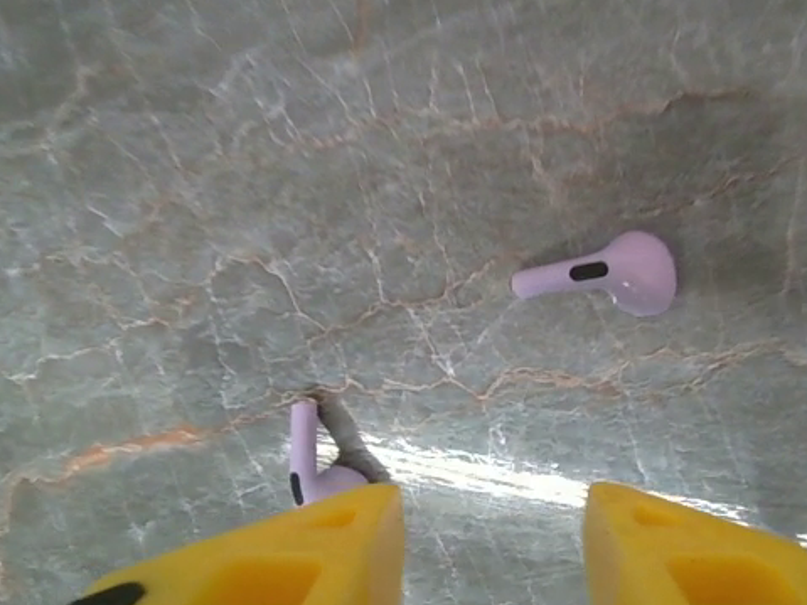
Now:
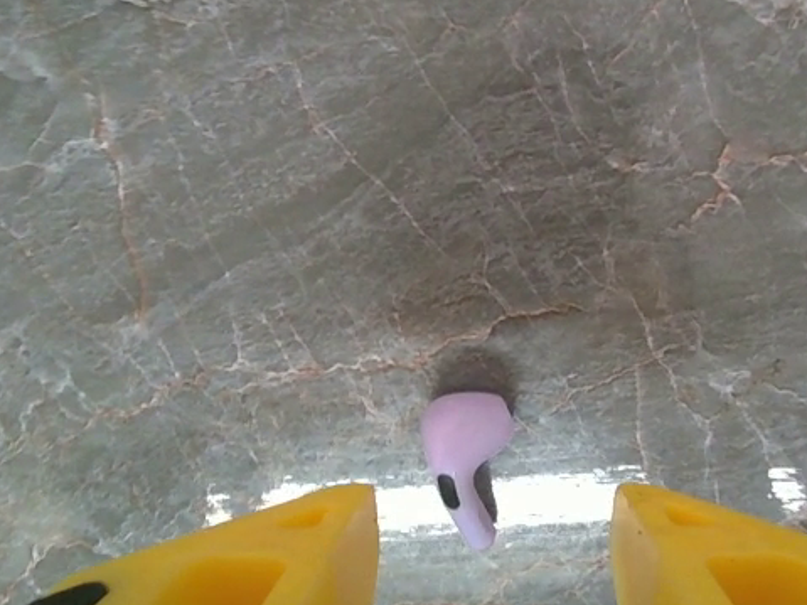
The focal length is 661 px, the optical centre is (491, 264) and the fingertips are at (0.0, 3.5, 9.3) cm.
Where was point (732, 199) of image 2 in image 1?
out of view
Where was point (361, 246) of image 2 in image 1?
[563, 9]
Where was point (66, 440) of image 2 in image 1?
[267, 162]
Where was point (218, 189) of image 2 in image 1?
out of view
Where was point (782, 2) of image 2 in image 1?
out of view
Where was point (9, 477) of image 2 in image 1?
[214, 190]
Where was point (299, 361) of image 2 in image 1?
[482, 112]
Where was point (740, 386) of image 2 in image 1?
out of view
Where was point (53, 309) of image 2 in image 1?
[283, 39]
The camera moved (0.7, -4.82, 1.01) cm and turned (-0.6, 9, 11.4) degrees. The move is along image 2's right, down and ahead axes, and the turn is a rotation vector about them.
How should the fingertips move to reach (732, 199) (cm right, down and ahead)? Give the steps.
Same point in image 1: out of view, so can't triangulate
Depth ≈ 11.1 cm
Right of the camera = (x - centre x) × depth / focal length = (732 - 491) × 11.1 / 661 = 4.0 cm
Down from the camera = (y - centre y) × depth / focal length = (199 - 264) × 11.1 / 661 = -1.1 cm
From the fingertips = (right, down, depth) - fingertips = (4.0, -1.1, 11.1) - (0.0, 3.5, 9.3) = (4.0, -4.6, 1.8) cm
If I closed now, would that point be between the fingertips? no
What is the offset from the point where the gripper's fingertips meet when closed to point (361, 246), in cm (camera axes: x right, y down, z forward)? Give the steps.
Same point in image 1: (563, 9)
Lens distortion: small
With the camera's turn undone = (563, 9) rotated by (0.6, -9, -11.4) degrees = (407, 2)
Shift in y = 2 - 246 = -244 px
Pixels from centre = 2 - 264 = -262 px
Depth = (focal length × move down - pixels from centre × move ahead) / shift = (661 × (-4.82) - (-262) × 1.01) / (-244) = (-3186.02 - (-264.62)) / (-244) = -2921.4 / (-244) = 12.0 cm
Right of the camera = (x - centre x) × depth / focal length = (361 - 491) × 12.0 / 661 = -2.4 cm
Down from the camera = (y - centre y) × depth / focal length = (246 - 264) × 12.0 / 661 = -0.3 cm
From the fingertips = (right, down, depth) - fingertips = (-2.4, -0.3, 12.0) - (0.0, 3.5, 9.3) = (-2.4, -3.8, 2.7) cm
If I closed now, would that point be between the fingertips? no
